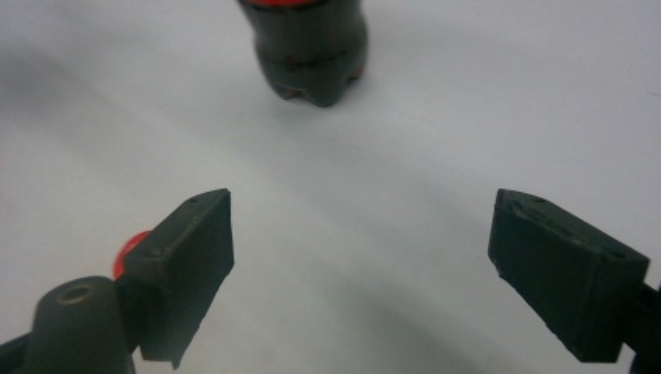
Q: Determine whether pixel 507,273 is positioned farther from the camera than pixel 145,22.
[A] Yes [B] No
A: B
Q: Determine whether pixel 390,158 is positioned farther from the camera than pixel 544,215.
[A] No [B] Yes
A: B
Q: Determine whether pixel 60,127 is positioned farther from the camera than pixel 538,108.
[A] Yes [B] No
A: A
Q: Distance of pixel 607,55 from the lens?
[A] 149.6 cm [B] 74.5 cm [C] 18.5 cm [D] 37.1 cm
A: C
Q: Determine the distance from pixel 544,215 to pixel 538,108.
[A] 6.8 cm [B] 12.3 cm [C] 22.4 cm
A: B
